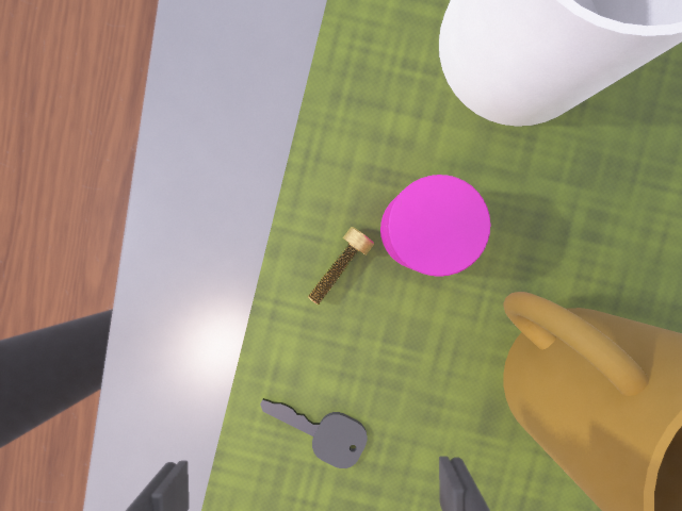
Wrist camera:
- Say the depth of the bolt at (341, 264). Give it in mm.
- It's 215 millimetres away.
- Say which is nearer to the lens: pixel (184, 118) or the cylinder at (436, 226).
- The cylinder at (436, 226) is nearer the lens.
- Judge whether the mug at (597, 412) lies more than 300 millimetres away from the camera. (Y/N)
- N
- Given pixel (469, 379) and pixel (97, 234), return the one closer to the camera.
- The nearer one is pixel (469, 379).
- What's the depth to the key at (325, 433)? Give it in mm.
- I'd estimate 224 millimetres.
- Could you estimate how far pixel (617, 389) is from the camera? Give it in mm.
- It's 138 millimetres away.
